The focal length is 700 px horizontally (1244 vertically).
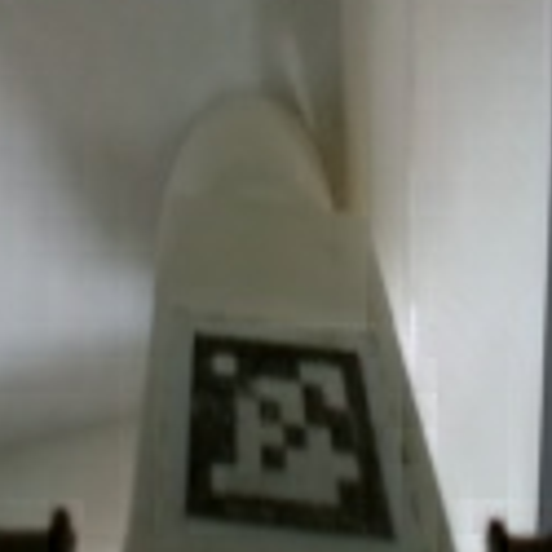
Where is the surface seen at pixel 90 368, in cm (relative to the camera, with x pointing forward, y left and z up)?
(14.0, 3.7, -1.1)

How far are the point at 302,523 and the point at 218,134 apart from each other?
62 millimetres

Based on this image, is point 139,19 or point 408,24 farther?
point 139,19

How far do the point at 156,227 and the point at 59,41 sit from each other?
0.03 m

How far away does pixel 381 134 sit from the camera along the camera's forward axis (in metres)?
0.10

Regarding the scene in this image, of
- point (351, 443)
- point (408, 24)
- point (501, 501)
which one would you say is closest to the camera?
point (351, 443)

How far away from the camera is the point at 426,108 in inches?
4.12

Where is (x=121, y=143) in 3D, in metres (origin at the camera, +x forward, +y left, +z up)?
(0.129, 0.029, 0.014)

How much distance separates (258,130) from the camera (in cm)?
12.0

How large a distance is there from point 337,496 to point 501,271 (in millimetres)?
53

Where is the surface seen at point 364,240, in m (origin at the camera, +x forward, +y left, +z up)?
(0.103, -0.013, 0.003)

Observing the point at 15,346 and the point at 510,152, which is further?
the point at 15,346

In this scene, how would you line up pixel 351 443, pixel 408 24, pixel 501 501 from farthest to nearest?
pixel 501 501 → pixel 408 24 → pixel 351 443

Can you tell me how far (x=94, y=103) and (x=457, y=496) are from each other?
0.246 feet

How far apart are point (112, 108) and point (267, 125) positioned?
2.9 centimetres

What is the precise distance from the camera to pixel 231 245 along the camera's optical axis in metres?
0.10

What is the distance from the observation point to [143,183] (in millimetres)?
131

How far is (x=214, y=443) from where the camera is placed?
7.1cm

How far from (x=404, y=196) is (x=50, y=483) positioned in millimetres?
74

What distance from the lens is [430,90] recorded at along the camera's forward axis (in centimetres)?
10.4

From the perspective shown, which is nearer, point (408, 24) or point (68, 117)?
point (408, 24)

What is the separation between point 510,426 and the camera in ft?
0.39

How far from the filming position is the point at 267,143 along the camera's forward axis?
0.386ft
